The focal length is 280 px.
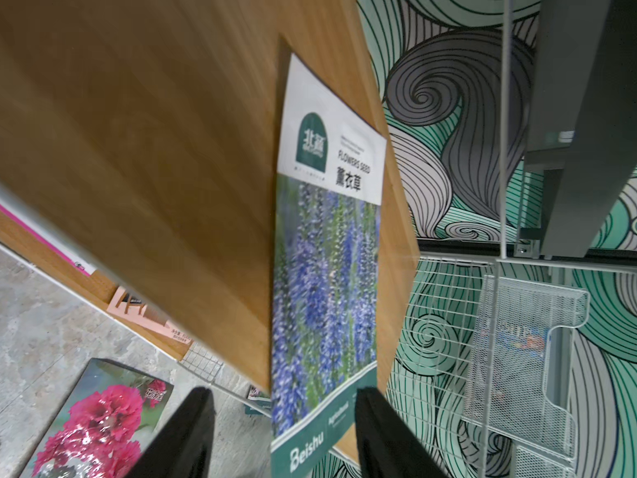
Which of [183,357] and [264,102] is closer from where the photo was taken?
[264,102]

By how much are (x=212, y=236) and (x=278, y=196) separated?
0.114ft

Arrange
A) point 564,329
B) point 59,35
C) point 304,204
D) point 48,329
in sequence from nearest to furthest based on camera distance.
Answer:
1. point 59,35
2. point 304,204
3. point 48,329
4. point 564,329

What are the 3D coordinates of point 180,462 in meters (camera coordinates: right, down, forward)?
(-0.033, 0.050, 0.061)

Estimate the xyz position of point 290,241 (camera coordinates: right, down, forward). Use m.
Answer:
(-0.013, 0.001, 0.120)

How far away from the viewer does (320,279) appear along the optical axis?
0.466 feet

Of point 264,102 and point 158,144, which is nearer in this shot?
point 158,144

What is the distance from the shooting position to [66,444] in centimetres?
24.6

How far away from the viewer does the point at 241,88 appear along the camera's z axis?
97 millimetres

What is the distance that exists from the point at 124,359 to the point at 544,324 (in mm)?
693

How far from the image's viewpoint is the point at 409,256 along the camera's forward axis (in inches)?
10.85

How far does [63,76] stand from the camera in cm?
5.5

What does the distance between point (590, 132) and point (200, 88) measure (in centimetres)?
23.6

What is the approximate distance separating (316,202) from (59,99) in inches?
3.92

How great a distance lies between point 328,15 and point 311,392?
0.178 metres

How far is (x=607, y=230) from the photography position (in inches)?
22.05

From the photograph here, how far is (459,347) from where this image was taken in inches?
26.76

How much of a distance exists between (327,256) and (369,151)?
0.255ft

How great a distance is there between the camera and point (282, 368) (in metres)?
0.119

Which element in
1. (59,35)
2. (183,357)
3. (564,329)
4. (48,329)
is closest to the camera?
(59,35)

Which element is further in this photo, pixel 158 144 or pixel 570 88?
pixel 570 88

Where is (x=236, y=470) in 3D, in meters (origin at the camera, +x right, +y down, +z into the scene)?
(-0.138, 0.360, 0.439)

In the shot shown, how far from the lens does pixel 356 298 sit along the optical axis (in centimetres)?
17.8
